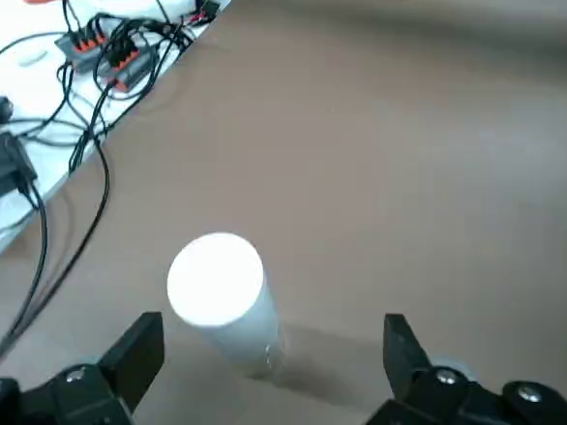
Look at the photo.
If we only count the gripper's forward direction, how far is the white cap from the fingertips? 2.9 inches.
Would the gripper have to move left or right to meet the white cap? Left.
